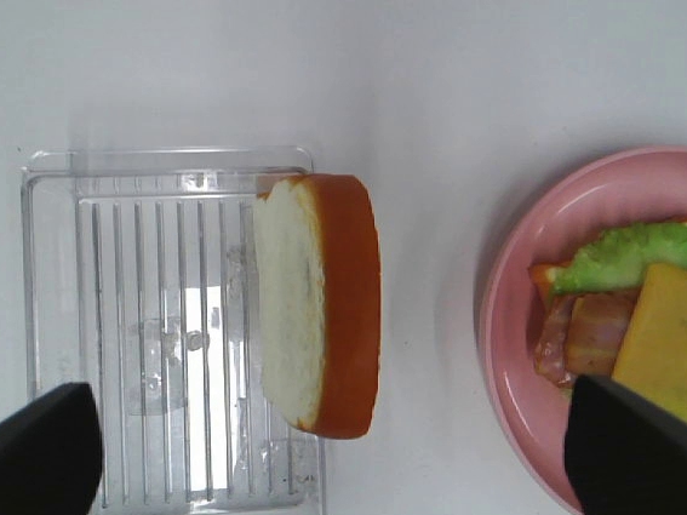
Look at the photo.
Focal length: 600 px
Which side should I shove the cheese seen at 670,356 from, left or right, so it slides out of the frame across the more distant side edge? Answer in JSON.

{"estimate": "right"}

To get the tray seen at 139,245 out of the picture by the shortest sideways route, do I slide it left or right? Answer in JSON.

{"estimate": "left"}

Would taping a card over the right half of the image leave the cheese mostly uncovered? Answer in JSON.

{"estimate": "no"}

